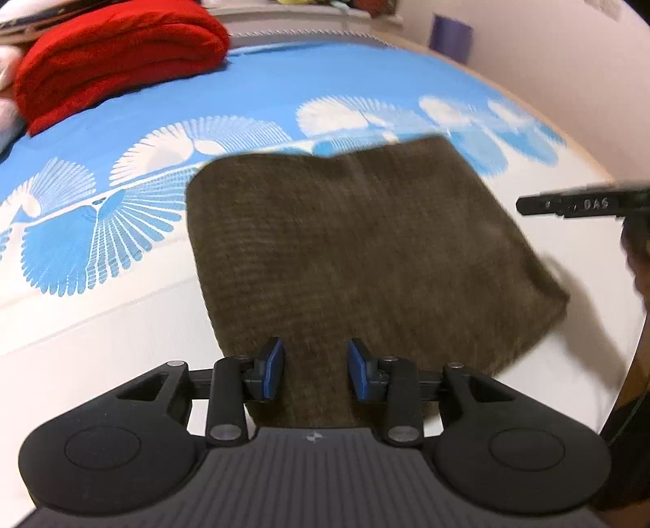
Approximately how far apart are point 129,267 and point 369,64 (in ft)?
2.868

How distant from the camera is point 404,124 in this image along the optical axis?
0.506m

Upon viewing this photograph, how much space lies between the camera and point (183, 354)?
0.720 ft

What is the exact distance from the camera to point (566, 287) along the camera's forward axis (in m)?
0.303

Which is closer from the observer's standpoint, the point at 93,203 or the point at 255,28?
the point at 93,203

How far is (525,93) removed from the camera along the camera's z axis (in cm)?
91.7

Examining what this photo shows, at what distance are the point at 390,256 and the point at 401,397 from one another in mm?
165

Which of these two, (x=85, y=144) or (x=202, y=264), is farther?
(x=85, y=144)

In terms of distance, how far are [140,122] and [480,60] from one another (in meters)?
1.468

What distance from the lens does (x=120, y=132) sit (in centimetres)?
42.2

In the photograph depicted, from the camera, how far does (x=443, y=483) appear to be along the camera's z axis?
4.3cm

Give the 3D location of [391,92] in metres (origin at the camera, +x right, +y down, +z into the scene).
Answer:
(0.174, -0.426, 0.611)

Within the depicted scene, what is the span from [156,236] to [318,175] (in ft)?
0.598

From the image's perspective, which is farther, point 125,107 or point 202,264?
point 125,107

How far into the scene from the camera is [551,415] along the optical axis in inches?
2.12

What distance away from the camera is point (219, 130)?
0.432 m

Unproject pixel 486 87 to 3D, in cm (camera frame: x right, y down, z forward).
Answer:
(58.7, -64.4, 78.4)

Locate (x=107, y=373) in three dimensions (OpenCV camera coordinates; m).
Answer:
(-0.175, 0.085, 0.197)

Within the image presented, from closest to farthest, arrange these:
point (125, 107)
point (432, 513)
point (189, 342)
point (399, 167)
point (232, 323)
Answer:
1. point (432, 513)
2. point (232, 323)
3. point (189, 342)
4. point (399, 167)
5. point (125, 107)

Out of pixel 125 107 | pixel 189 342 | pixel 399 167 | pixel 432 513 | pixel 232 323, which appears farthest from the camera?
pixel 125 107

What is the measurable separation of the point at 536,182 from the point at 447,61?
32.31 inches

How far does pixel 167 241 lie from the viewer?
0.942 feet

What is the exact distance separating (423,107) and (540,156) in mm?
316
